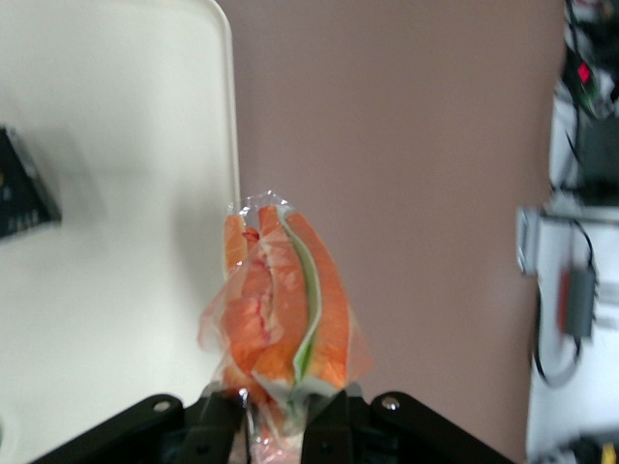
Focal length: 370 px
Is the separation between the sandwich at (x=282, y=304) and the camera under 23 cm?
Yep.
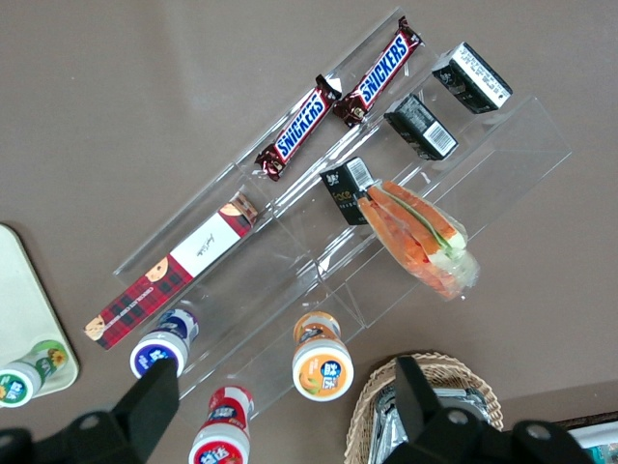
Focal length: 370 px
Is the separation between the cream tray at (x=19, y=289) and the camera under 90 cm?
Yep.
